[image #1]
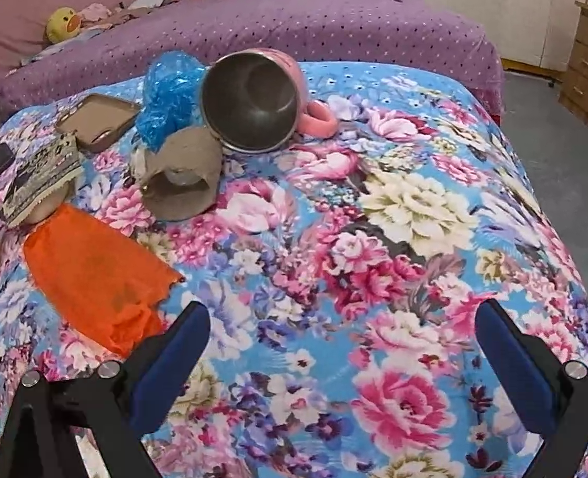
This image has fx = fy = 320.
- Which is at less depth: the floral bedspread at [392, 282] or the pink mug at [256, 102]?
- the floral bedspread
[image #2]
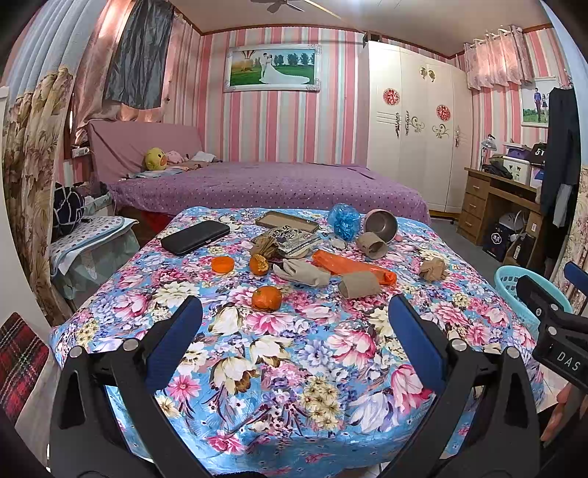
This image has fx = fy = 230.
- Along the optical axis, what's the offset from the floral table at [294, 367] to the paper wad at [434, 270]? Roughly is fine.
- about 13 centimetres
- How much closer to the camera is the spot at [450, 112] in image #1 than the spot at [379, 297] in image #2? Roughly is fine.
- 6 centimetres
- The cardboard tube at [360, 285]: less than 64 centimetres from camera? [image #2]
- yes
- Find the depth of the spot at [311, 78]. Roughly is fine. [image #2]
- about 254 centimetres
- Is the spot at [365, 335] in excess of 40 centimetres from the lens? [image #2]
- no
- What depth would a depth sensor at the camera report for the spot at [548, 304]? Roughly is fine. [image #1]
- about 12 centimetres
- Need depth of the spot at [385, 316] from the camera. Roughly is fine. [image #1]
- about 14 centimetres
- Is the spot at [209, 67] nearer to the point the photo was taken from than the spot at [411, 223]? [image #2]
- no
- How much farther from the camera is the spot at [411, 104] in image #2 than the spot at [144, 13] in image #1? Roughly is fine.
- 43 centimetres
